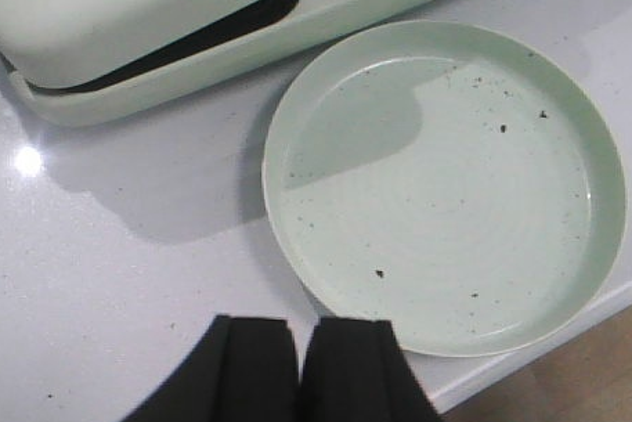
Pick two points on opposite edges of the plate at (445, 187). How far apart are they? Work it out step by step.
Real size ~ 18.7 cm
Edges: (280, 102), (609, 270)
Apparent size = sqrt((609 - 280)**2 + (270 - 102)**2) = 369 px
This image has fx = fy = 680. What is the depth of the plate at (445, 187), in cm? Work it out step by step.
Depth = focal length * real size / apparent size = 680 * 18.7 / 369 = 34.5 cm
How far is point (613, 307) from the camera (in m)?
0.352
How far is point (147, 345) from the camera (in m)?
0.334
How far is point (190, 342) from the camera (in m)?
0.335
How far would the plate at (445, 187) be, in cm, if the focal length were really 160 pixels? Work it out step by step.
Depth = focal length * real size / apparent size = 160 * 18.7 / 369 = 8.1 cm
